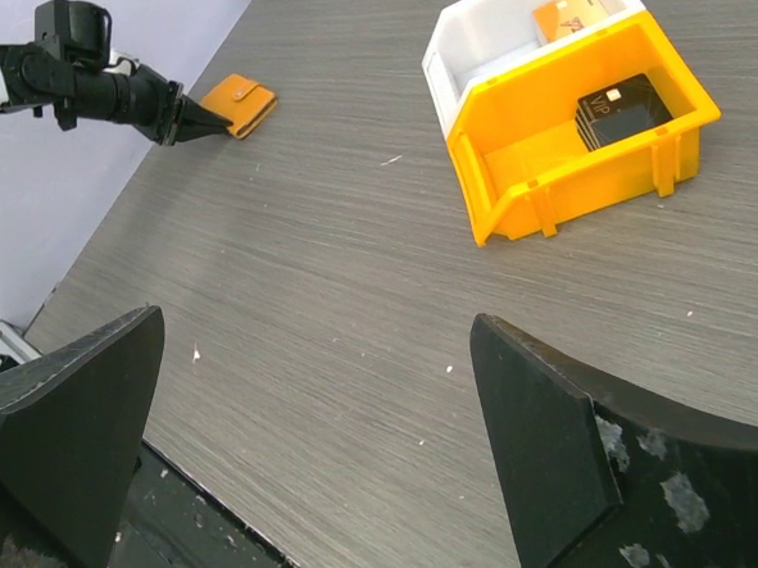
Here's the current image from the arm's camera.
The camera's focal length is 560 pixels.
Query: Would moving the gripper left in the camera's view bring it closer to the black VIP card at pixel (620, 112)?
Result: no
Query: Would rotating the camera to the left push the orange-yellow bin at pixel (536, 182) further from the centre of view?
Result: yes
Query: To reach the black VIP card at pixel (620, 112) from the image centre, should the gripper move towards or away from the image's left edge?
Result: away from
